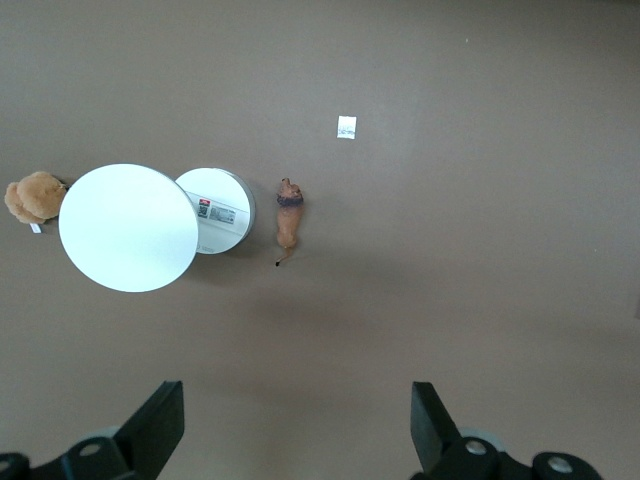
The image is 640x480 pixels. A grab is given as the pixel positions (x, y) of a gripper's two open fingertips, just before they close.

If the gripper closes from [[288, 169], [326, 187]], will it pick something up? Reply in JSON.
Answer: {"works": false, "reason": "slips"}

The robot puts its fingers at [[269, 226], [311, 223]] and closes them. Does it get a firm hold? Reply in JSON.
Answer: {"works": true}

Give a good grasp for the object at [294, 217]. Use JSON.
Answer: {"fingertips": [[272, 219], [305, 224]]}

